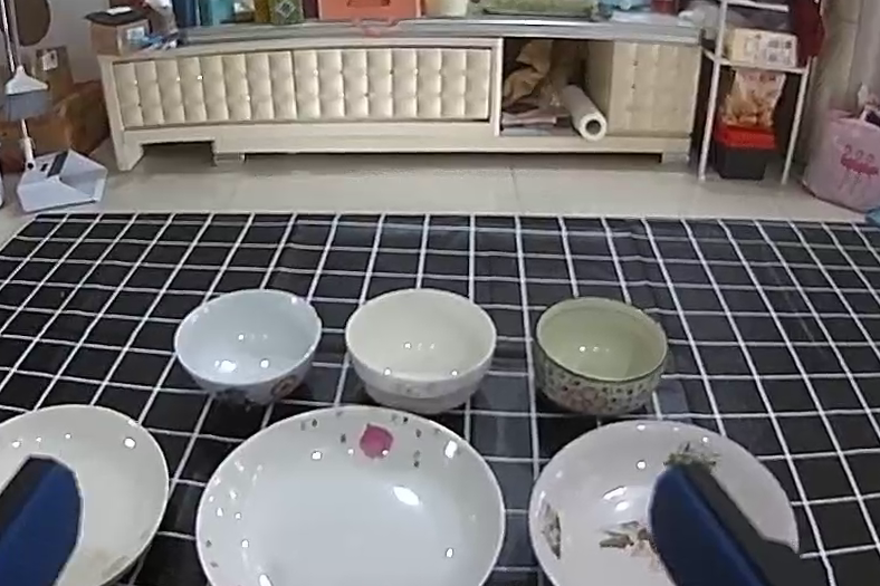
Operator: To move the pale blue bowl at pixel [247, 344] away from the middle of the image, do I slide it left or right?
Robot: left
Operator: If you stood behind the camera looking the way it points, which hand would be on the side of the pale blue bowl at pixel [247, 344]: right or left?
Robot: left
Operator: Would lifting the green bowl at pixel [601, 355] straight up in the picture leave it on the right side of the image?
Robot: yes
